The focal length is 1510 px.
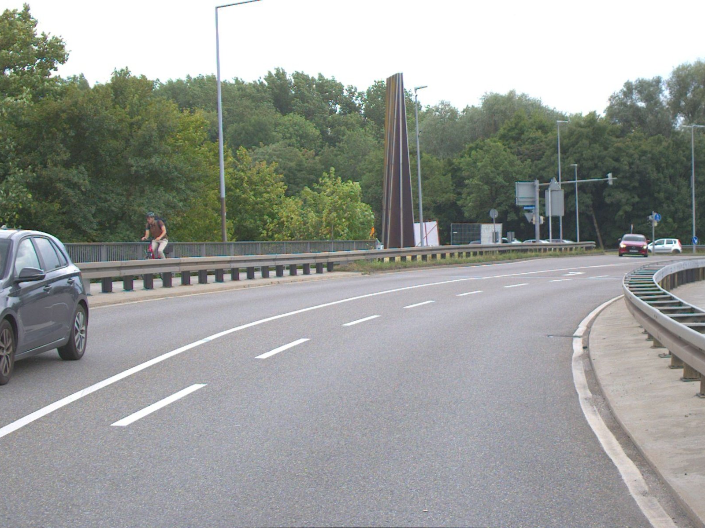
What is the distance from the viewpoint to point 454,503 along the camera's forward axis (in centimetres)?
843

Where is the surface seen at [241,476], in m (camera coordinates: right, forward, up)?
(-0.68, 9.18, -1.28)

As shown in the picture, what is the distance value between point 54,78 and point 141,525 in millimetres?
43204

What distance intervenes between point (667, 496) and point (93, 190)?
38881 millimetres

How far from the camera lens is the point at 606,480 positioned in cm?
920

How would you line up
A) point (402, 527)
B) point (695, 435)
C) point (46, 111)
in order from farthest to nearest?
point (46, 111) → point (695, 435) → point (402, 527)

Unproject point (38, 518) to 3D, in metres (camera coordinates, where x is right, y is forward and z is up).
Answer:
(-1.62, 7.79, -1.31)

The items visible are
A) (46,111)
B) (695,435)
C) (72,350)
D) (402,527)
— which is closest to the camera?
(402,527)

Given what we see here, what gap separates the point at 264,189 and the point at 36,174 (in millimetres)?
17891

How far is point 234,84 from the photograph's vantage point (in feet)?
157

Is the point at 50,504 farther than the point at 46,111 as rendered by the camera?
No

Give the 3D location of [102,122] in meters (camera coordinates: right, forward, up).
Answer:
(-7.63, 46.19, 4.30)

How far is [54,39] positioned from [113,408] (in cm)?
4029

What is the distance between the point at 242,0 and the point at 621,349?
104 ft

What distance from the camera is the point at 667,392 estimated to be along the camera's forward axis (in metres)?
13.2

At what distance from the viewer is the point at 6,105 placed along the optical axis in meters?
44.9

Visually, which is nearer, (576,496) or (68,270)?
(576,496)

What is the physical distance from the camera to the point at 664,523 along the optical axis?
25.9ft

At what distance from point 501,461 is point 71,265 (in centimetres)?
744

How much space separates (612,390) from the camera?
14.1 m

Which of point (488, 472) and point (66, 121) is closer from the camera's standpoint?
point (488, 472)

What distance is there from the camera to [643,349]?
17705 mm

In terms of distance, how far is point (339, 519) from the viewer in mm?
7829
